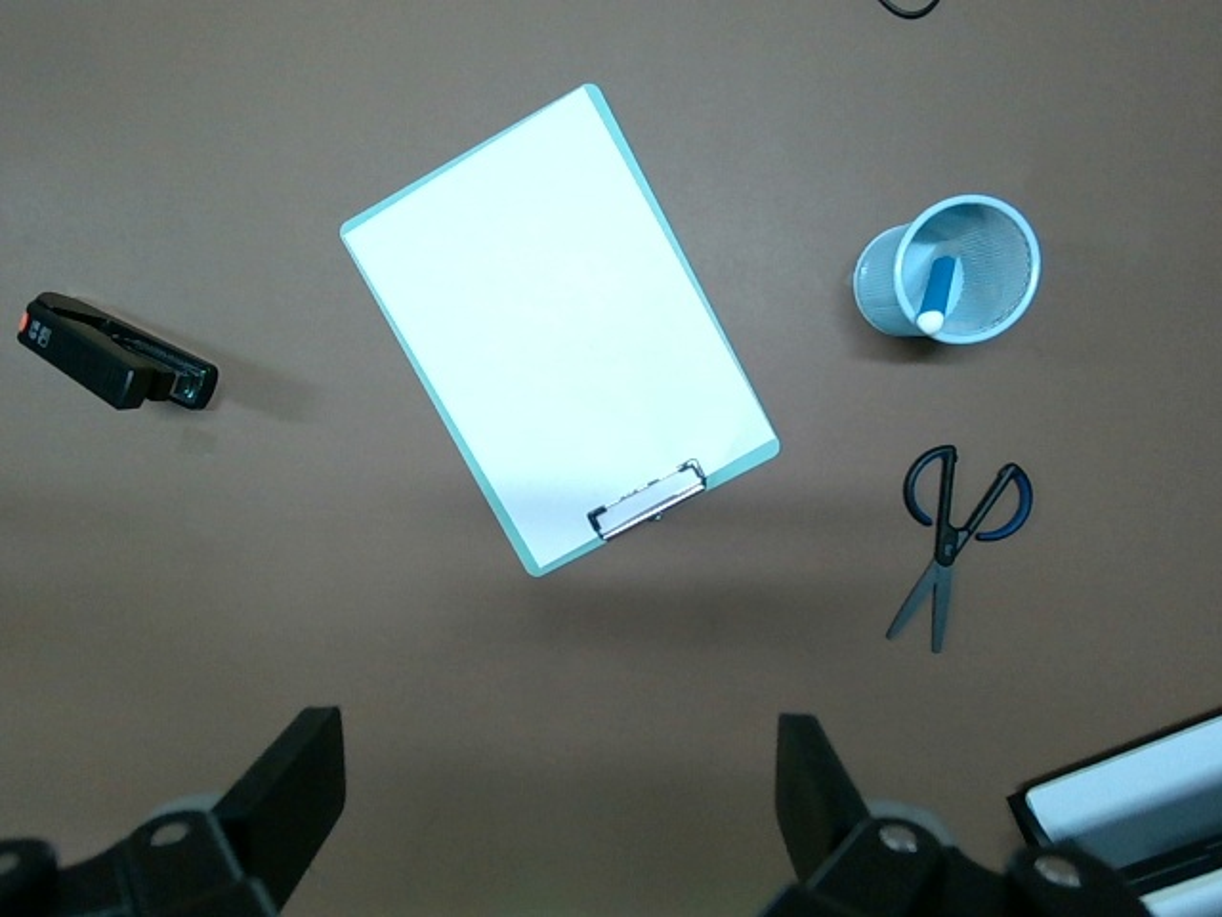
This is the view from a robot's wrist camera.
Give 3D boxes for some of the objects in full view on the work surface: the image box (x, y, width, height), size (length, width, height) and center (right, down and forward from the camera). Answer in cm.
1. black stapler: [17, 292, 203, 119], [12.7, 3.9, 9.1], [-36.6, -7.6, 53.6] cm
2. blue mesh pen cup: [853, 195, 188, 149], [9.3, 8.8, 11.5], [21.9, -12.1, 49.1] cm

